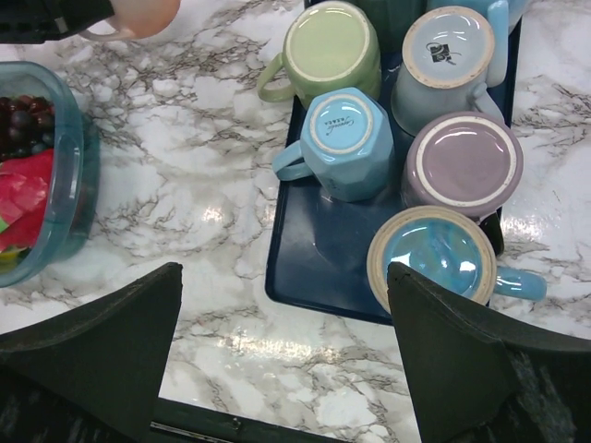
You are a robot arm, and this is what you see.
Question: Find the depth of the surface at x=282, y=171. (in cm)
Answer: 35.1 cm

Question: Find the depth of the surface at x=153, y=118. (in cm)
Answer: 44.7 cm

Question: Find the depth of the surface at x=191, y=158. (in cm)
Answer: 42.8 cm

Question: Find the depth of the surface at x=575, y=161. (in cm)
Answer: 32.9 cm

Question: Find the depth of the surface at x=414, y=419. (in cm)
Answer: 34.2 cm

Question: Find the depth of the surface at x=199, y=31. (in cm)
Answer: 44.3 cm

